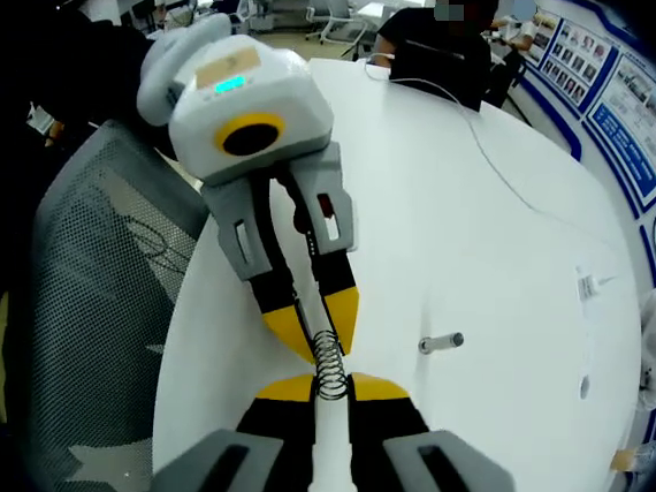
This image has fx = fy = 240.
- How far is the spot at pixel (x=165, y=174) from the spot at pixel (x=486, y=320), in centimetres? Number only.
= 37.4
- What's the z-distance of the spot at pixel (x=504, y=400) from the camera, in centimetres? Number only.
= 17.4
- From the camera's point of view, is the spot at pixel (x=320, y=95) or the spot at pixel (x=165, y=174) farther away?
= spot at pixel (x=165, y=174)
- Does the spot at pixel (x=165, y=90) fall at a range of less than 3.1 cm from the camera? Reply YES or NO.
= NO
